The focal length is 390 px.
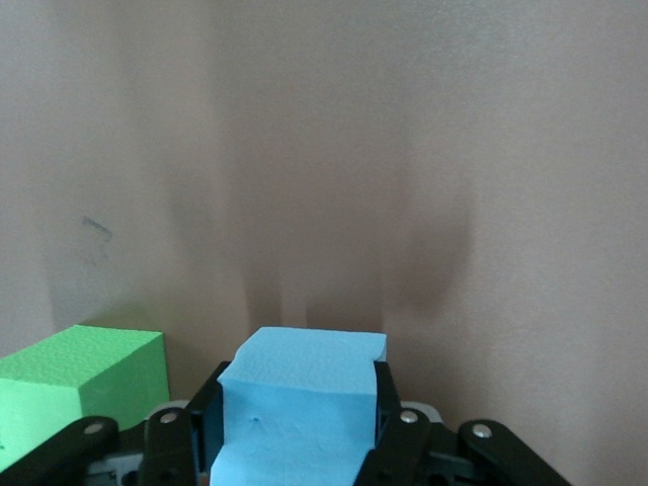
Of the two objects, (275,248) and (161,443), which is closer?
(161,443)

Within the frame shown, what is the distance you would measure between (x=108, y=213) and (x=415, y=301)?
17.1cm

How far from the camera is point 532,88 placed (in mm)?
160

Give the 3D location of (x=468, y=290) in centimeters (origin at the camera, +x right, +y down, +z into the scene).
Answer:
(6.5, 2.0, 18.0)

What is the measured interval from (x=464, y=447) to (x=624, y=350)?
0.365 feet

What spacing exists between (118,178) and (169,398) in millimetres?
128

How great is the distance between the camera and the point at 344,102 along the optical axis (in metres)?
0.177

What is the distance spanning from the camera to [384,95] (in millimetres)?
173

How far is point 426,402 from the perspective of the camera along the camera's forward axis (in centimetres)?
19.3

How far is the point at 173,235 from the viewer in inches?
8.20

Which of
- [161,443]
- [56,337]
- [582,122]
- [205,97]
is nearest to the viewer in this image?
[161,443]

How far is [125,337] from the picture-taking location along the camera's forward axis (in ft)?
0.704

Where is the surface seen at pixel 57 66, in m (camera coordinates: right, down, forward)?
(-0.143, -0.096, 0.206)

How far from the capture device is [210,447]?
126 millimetres

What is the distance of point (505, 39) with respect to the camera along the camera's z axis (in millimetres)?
159

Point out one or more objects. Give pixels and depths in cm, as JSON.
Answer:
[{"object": "light blue block", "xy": [301, 391], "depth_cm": 13.0}]

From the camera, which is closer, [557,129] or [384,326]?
[557,129]

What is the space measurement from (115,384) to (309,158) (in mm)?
142
